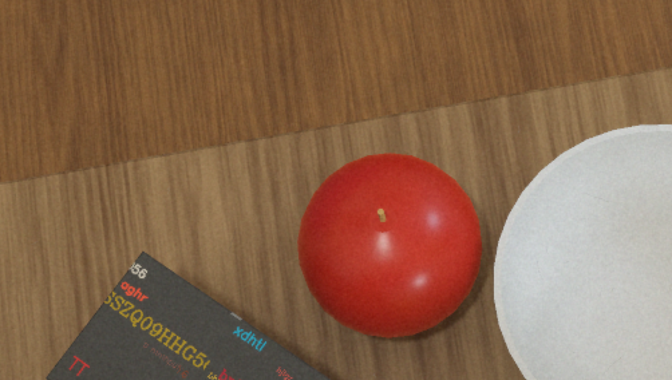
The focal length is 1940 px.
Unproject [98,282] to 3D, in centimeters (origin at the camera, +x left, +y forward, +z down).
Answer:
(10.6, 86.9, 4.1)

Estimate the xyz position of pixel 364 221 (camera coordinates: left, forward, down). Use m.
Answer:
(-0.012, 0.789, 0.013)

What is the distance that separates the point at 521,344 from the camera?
2.627 ft

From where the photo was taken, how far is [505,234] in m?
0.802

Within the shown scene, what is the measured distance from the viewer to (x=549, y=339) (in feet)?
2.698

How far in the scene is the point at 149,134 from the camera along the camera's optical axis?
1704mm

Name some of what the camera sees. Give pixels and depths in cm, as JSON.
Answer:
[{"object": "bowl", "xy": [661, 285], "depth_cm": 83.6}]

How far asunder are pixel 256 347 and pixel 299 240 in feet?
0.201

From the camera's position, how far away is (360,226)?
78.9 cm

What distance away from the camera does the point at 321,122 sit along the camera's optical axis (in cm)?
169.0

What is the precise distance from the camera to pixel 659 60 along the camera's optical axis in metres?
1.675

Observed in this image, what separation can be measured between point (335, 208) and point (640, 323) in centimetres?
14.5

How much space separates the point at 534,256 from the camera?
2.708 ft
